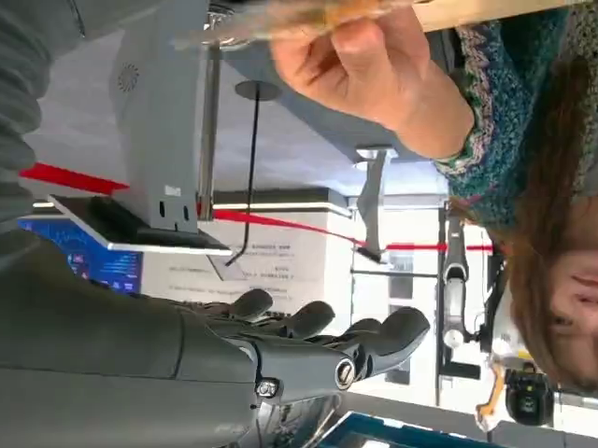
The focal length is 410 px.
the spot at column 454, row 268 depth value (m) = 1.90
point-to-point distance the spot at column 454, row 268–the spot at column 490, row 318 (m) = 0.28
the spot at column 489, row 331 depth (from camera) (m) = 1.82
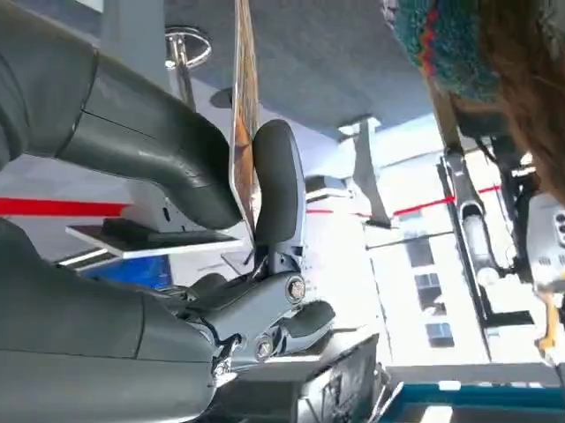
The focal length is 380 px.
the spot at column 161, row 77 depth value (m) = 1.36
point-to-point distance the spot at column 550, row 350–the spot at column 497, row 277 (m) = 0.35
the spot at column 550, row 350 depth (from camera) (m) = 1.66
